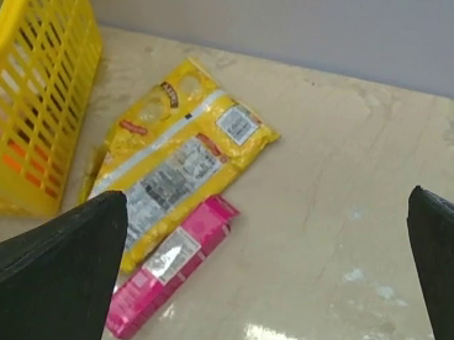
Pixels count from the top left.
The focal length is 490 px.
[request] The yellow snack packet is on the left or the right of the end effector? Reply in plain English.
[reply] Hmm, left.
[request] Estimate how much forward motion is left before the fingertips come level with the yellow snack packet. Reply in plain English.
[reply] About 28.9 cm.
